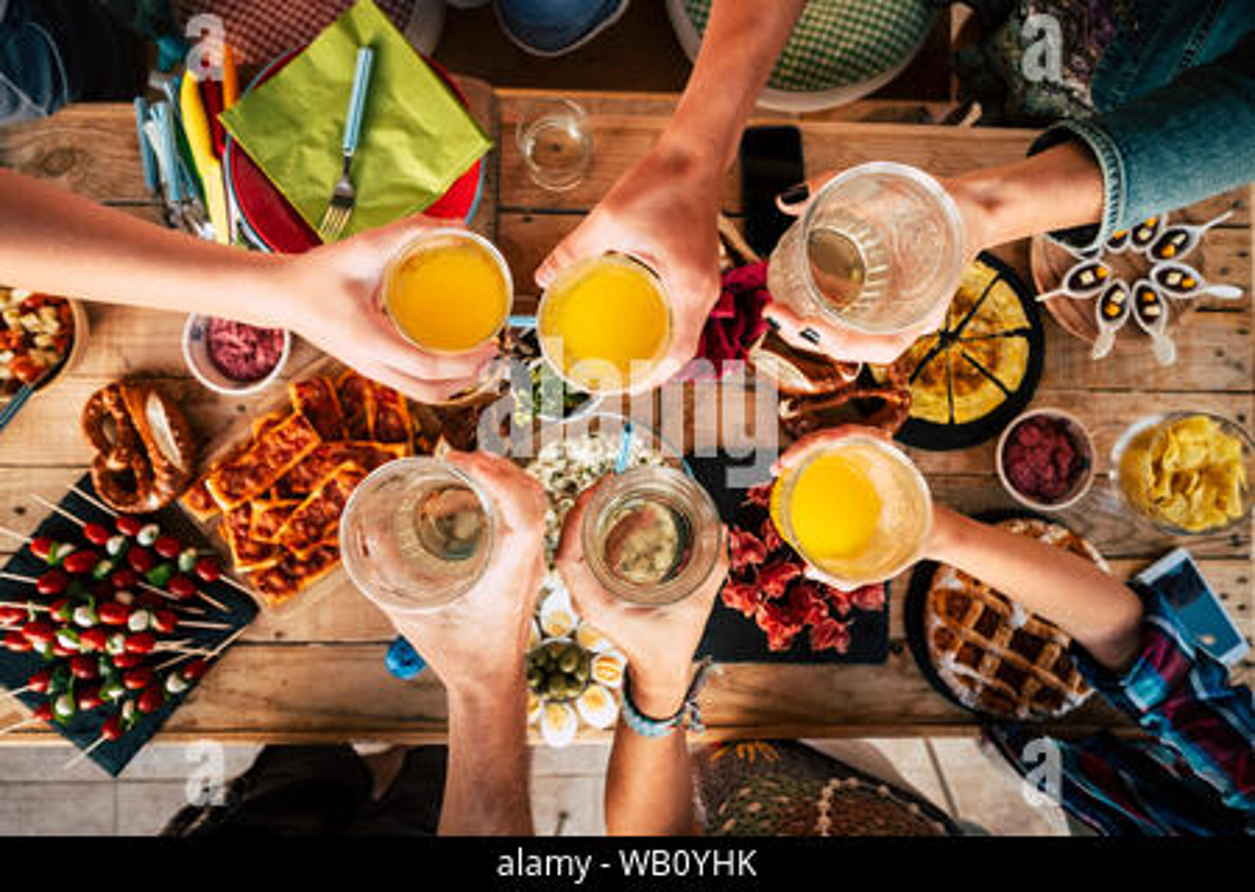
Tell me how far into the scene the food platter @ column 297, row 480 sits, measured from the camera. I'd say 37.4 in.
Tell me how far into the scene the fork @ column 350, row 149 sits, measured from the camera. I'd say 32.8 in.
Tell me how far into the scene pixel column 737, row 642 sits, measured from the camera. I'd say 37.8 in.
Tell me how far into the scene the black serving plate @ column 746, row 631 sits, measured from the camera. I'd say 37.9 in.
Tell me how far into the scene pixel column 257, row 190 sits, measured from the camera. I'd say 32.6 in.
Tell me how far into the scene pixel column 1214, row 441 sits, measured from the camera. I'd say 37.5 in.
